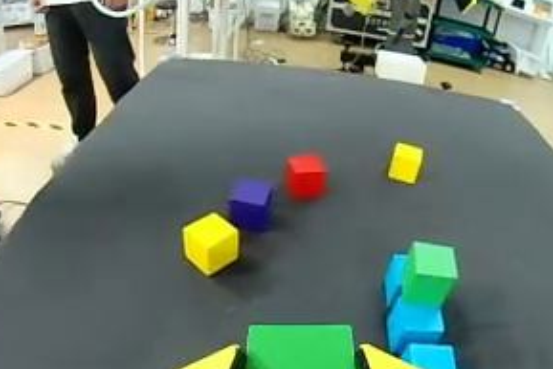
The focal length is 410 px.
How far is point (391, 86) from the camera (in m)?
0.678
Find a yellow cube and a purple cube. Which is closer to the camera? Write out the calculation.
Yellow cube: at (211, 238), depth ≈ 28.8 cm
Purple cube: at (249, 197), depth ≈ 33.4 cm
Depths: 28.8 < 33.4
Closer to the camera: yellow cube
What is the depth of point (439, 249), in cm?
26.6
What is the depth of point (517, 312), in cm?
30.4
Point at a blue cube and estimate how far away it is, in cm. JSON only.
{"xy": [437, 360], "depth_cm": 22.8}
